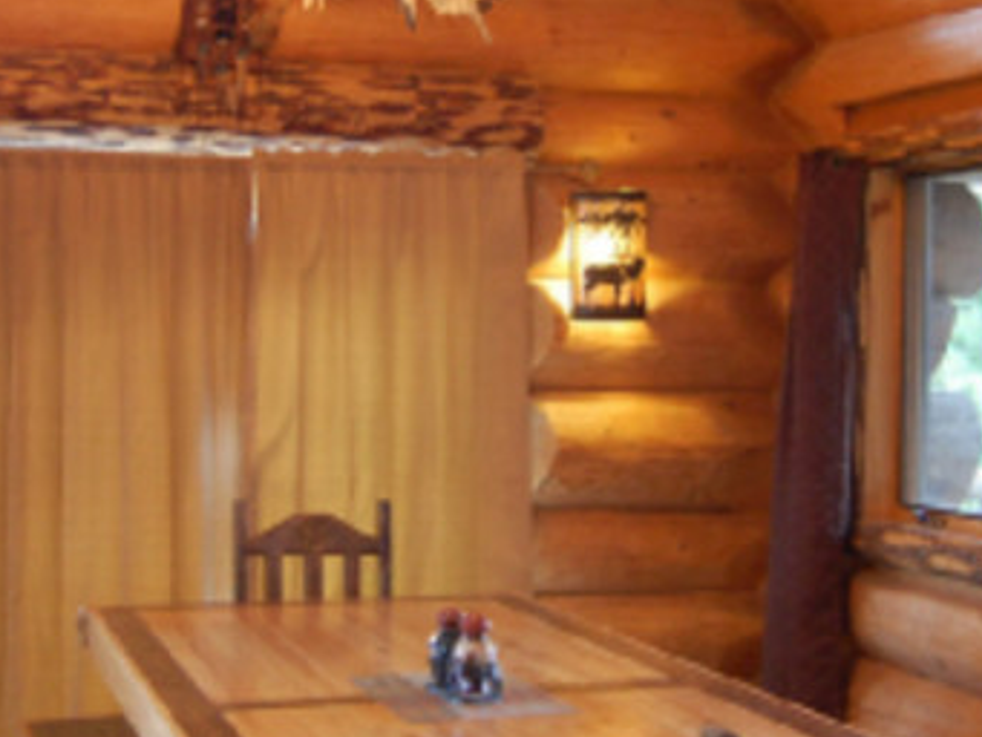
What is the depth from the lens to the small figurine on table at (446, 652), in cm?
363.5
